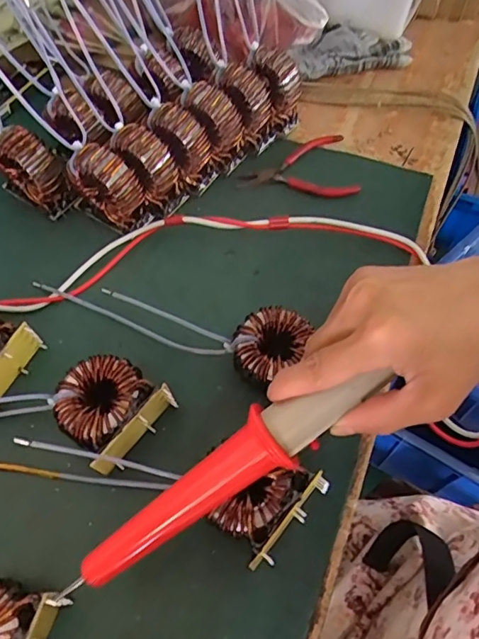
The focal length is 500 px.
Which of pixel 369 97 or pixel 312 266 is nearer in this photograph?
pixel 312 266

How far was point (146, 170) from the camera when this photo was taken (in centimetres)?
44.5

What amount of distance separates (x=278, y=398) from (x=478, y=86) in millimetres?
967

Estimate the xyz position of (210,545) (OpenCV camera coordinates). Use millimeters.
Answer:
(-21, 159, 354)

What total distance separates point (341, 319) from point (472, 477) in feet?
2.380

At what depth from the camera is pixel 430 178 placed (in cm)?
51.3

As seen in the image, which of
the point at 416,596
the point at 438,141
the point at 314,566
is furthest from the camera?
the point at 438,141

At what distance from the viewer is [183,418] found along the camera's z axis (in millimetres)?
404

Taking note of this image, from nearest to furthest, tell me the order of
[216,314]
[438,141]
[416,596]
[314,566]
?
[314,566] < [416,596] < [216,314] < [438,141]

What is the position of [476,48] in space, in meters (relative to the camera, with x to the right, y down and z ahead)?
(0.244, -0.279, 0.519)

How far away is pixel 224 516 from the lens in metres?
0.337

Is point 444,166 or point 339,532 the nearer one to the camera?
point 339,532

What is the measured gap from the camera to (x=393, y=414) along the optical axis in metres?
0.260

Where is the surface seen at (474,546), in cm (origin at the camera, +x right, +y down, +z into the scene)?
(20.6, 20.0, 44.3)

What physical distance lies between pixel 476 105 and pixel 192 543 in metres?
1.007

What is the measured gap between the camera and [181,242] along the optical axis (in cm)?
47.6

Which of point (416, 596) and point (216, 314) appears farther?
point (216, 314)

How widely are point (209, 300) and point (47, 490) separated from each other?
0.208 metres

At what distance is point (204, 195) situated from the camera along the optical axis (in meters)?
0.511

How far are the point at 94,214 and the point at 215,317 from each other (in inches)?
6.08

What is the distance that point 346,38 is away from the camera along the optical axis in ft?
1.825

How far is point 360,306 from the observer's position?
0.245m

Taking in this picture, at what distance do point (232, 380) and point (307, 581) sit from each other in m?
0.155
